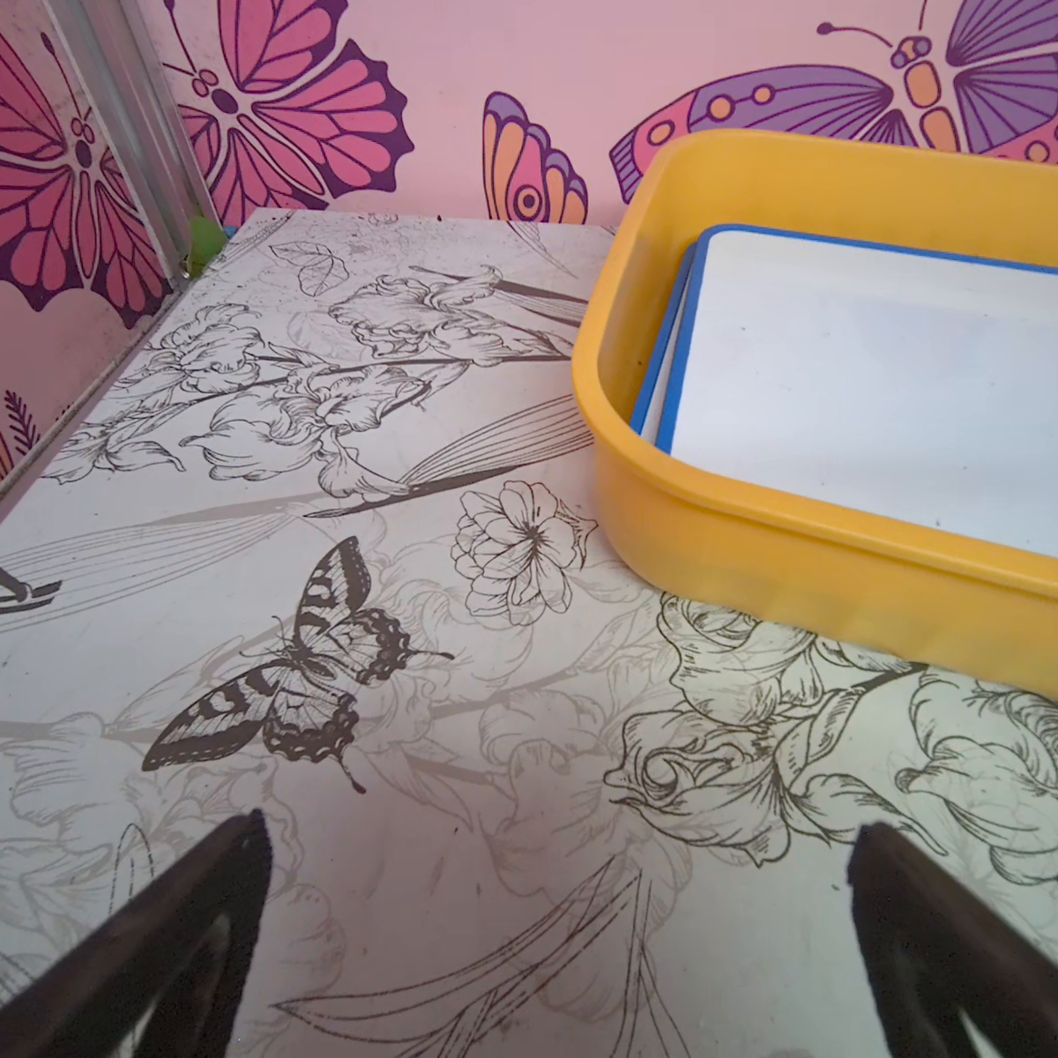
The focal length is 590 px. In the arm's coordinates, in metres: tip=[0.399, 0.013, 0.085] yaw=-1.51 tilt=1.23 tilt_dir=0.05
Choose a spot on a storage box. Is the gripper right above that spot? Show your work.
Storage box: at (934, 568)
Where the gripper would land: (556, 950)
Gap right in the image ≈ 0.093 m
Gap up in the image ≈ 0.062 m
Image right, in the arm's axes = (cos(yaw), sin(yaw)) = (cos(-1.51), sin(-1.51)) = (0.061, -0.998)
Image up, in the arm's axes = (-sin(yaw), cos(yaw)) = (0.998, 0.061)
Move = gap right * image right + gap up * image up = 0.093 * (0.061, -0.998) + 0.062 * (0.998, 0.061) = (0.068, -0.089) m
Goal = tip + move = (0.399, 0.013) + (0.068, -0.089) = (0.467, -0.076) m
Distance to move = sqrt(0.068^2 + (-0.089)^2) = 0.112 m
Lined up (within 0.02 m)? 0.112 >= 0.02, so no
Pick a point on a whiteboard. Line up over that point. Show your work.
Whiteboard: at (1023, 411)
Where the gripper would land: (556, 950)
Gap right in the image ≈ 0.179 m
Gap up in the image ≈ 0.153 m
Image right, in the arm's axes = (cos(yaw), sin(yaw)) = (cos(-1.51), sin(-1.51)) = (0.061, -0.998)
Image up, in the arm's axes = (-sin(yaw), cos(yaw)) = (0.998, 0.061)
Move = gap right * image right + gap up * image up = 0.179 * (0.061, -0.998) + 0.153 * (0.998, 0.061) = (0.164, -0.169) m
Goal = tip + move = (0.399, 0.013) + (0.164, -0.169) = (0.563, -0.156) m
Distance to move = sqrt(0.164^2 + (-0.169)^2) = 0.235 m
Lined up already (within 0.02 m)? 0.235 >= 0.02, so no
